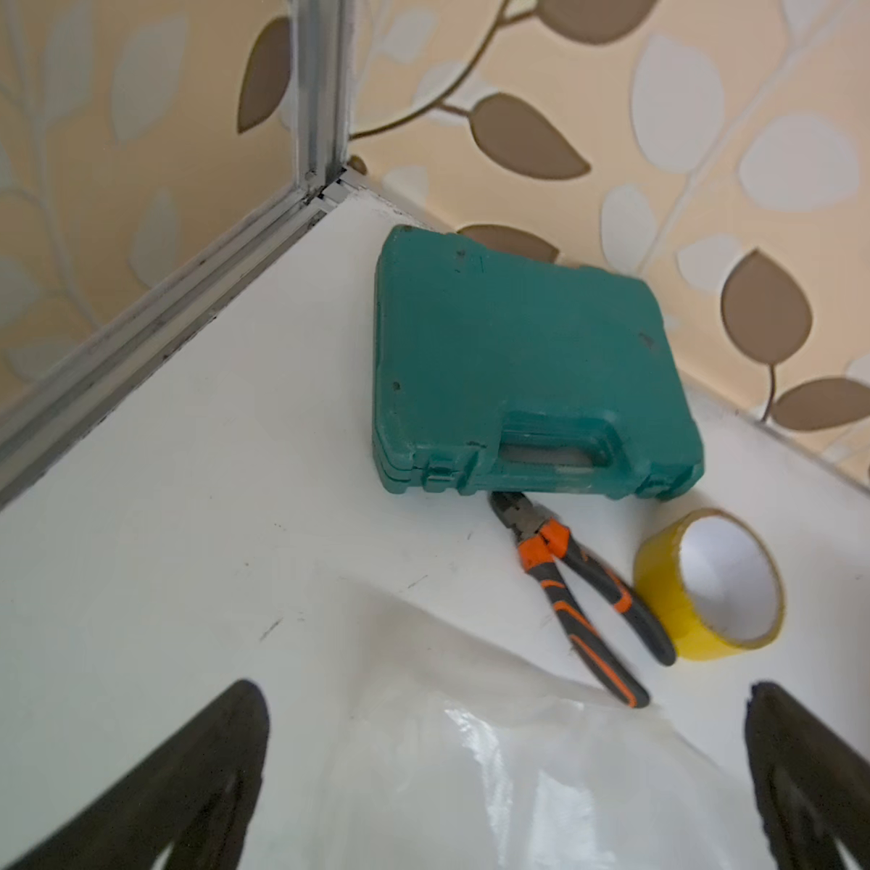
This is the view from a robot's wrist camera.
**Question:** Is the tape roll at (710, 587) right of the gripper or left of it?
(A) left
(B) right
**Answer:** B

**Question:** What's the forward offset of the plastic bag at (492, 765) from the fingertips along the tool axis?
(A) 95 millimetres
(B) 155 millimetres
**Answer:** A

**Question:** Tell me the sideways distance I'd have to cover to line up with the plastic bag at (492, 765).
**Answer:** left by 9 millimetres

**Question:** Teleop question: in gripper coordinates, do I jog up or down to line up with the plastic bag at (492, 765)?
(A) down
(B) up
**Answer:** A

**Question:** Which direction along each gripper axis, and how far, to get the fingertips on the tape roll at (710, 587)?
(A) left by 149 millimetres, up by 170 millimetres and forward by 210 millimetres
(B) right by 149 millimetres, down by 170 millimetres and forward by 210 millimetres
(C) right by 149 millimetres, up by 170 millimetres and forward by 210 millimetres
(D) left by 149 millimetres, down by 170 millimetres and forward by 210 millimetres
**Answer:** B

